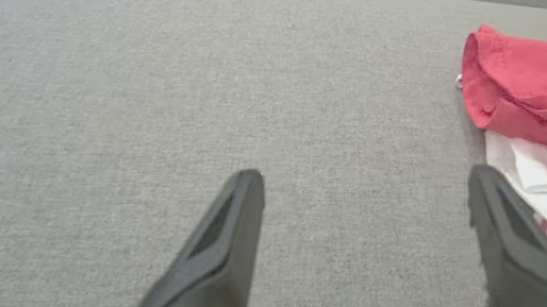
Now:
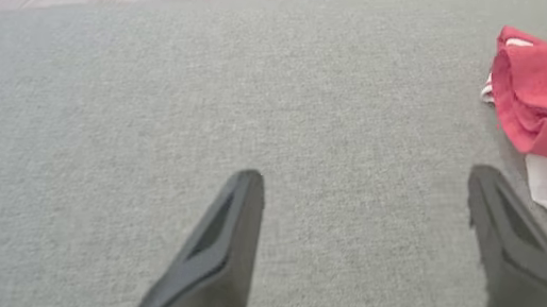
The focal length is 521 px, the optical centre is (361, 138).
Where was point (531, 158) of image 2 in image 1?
[488, 134]
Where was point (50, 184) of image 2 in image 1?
[66, 104]
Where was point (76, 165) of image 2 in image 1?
[90, 91]
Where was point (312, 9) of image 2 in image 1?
out of view
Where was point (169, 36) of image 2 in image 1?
out of view
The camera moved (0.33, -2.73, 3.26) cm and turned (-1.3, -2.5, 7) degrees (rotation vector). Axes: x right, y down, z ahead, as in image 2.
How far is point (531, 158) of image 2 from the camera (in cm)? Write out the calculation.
Same point in image 1: (488, 134)
Lens distortion: small
Without the rotation = (488, 134) rotated by (1.3, 2.5, -7) degrees = (510, 105)
Shift in y = 105 − 158 = -53 px
Pixels from centre = 105 − 138 = -33 px
Depth = (focal length × move down − pixels from centre × move ahead) / shift = (521 × (-2.73) − (-33) × 3.26) / (-53) = (-1422.33 − (-107.58)) / (-53) = -1314.75 / (-53) = 24.8 cm
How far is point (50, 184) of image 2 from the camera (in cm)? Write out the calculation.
Same point in image 1: (66, 104)
Lens distortion: small
Without the rotation = (66, 104) rotated by (1.3, 2.5, -7) degrees = (92, 127)
Shift in y = 127 − 184 = -57 px
Pixels from centre = 127 − 138 = -11 px
Depth = (focal length × move down − pixels from centre × move ahead) / shift = (521 × (-2.73) − (-11) × 3.26) / (-57) = (-1422.33 − (-35.86)) / (-57) = -1386.47 / (-57) = 24.3 cm
